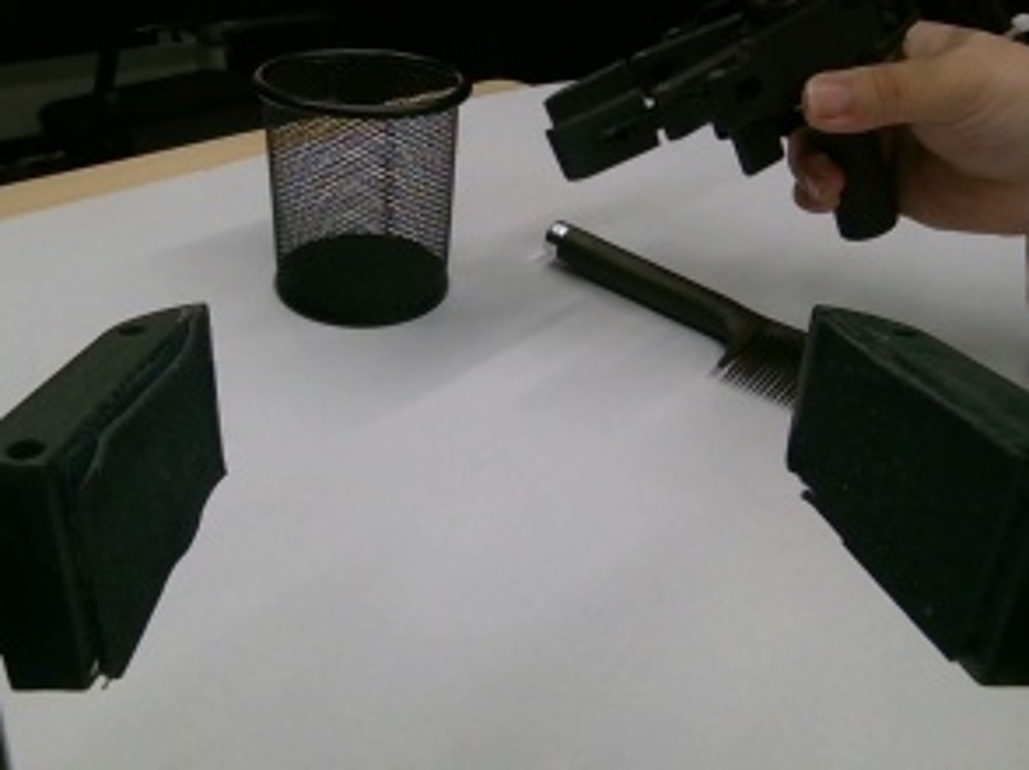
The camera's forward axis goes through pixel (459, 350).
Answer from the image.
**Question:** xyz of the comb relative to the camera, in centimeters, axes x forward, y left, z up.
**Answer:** (35.5, -9.9, 2.4)

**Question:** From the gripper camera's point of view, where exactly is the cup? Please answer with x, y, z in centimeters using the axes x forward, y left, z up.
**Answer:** (29.9, 3.8, 6.8)

